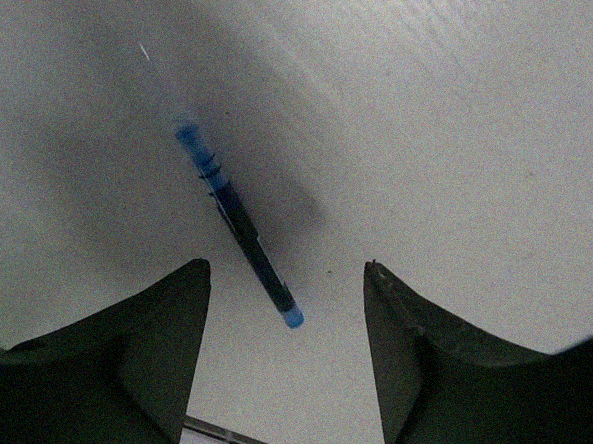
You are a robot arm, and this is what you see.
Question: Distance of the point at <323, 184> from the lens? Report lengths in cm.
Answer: about 17.1 centimetres

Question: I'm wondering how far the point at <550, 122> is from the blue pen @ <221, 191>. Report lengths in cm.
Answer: about 13.1 centimetres

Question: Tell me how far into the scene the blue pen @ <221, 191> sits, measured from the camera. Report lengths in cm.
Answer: about 16.4 centimetres

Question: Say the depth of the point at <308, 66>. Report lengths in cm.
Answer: about 14.3 centimetres

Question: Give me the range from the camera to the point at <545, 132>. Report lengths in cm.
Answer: about 16.7 centimetres

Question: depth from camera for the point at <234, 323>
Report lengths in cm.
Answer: about 21.2 centimetres

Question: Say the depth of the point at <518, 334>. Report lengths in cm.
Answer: about 24.3 centimetres

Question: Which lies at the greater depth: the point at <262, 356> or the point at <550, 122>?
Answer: the point at <262, 356>

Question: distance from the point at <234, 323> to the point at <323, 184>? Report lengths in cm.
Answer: about 8.8 centimetres

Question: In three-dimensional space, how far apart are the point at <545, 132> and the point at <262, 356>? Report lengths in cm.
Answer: about 17.1 centimetres

